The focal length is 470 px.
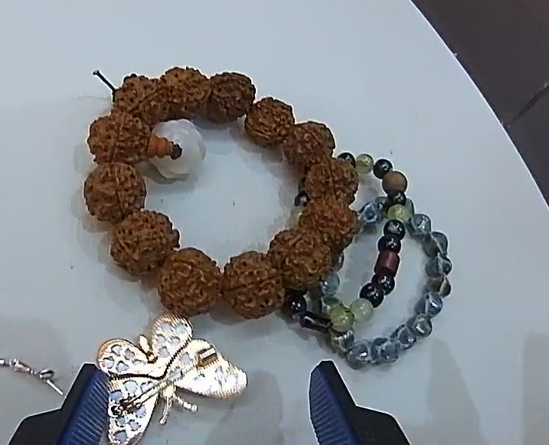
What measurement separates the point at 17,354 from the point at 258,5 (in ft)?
0.653

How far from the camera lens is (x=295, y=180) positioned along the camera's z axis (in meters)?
0.179

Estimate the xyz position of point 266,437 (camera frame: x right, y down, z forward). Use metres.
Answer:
(-0.001, 0.064, 0.130)

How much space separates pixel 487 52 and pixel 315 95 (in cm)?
54.6

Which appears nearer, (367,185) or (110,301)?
(110,301)

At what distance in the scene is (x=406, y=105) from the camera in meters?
0.232

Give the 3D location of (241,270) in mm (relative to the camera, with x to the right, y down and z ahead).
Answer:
(-9, 14, 135)

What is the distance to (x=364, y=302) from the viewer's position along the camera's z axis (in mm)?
149

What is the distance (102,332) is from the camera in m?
0.125

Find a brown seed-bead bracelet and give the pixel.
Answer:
[220,193]

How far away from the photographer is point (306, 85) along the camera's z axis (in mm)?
209

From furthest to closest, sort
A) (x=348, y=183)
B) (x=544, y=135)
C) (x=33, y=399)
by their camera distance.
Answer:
(x=544, y=135) > (x=348, y=183) > (x=33, y=399)

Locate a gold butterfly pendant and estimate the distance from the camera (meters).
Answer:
[167, 380], 0.123 meters

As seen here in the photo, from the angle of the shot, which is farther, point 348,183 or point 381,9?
point 381,9

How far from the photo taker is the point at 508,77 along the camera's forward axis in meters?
0.596

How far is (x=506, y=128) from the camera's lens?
62.0cm

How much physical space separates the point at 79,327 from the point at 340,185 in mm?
97

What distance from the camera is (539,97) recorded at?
0.563 meters

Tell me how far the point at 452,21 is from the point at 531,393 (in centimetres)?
63.9
